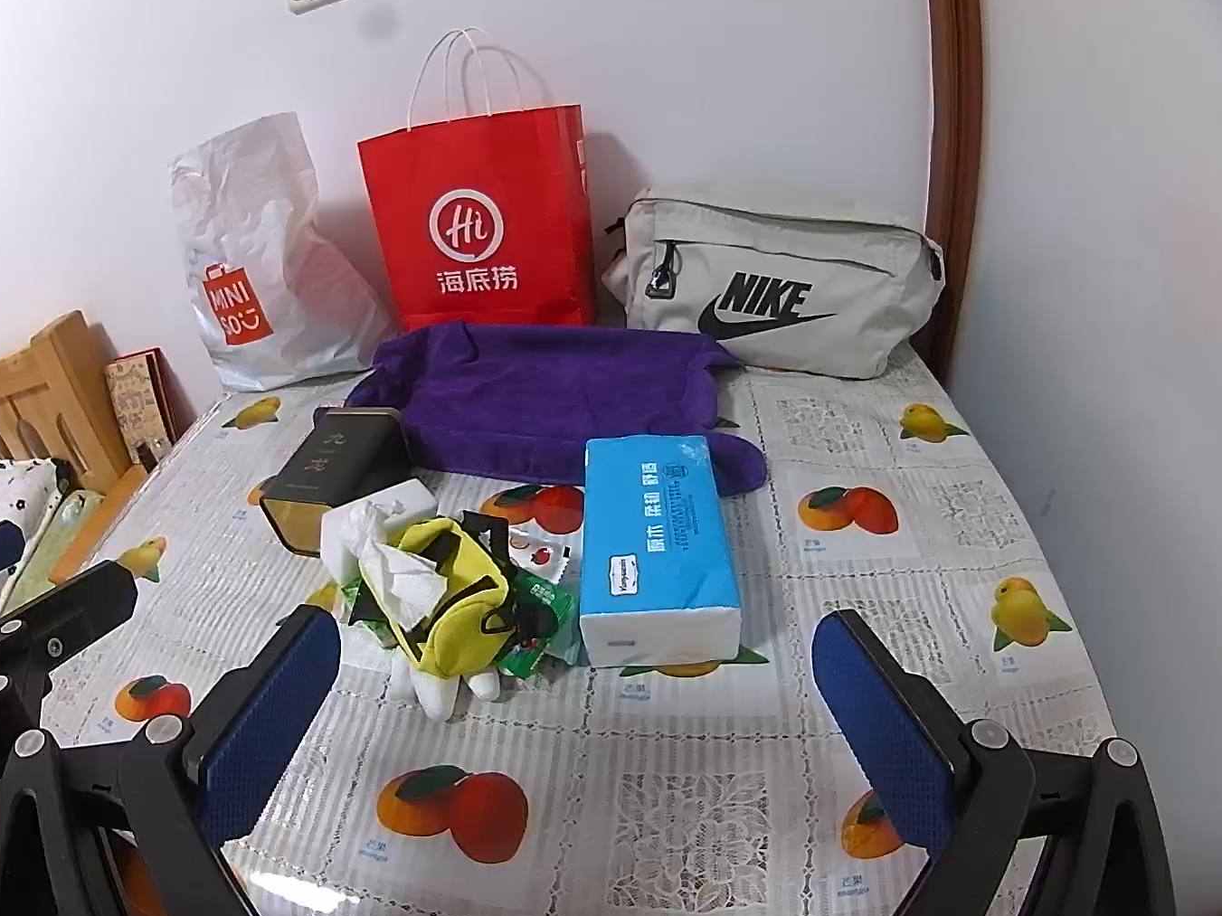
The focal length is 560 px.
To slide the blue tissue pack @ (658, 580) away from the yellow pouch @ (467, 634), which way should I push it, left or right, from the camera's view? right
If a sorter got both items wrong, which would it have put in the 'large' bin: the blue tissue pack @ (658, 580) or the grey Nike bag @ (793, 278)? the blue tissue pack
If a robot asked for the item further left, in the camera's view, chose wrongly, which did it take, the blue tissue pack @ (658, 580) or the yellow pouch @ (467, 634)? the blue tissue pack
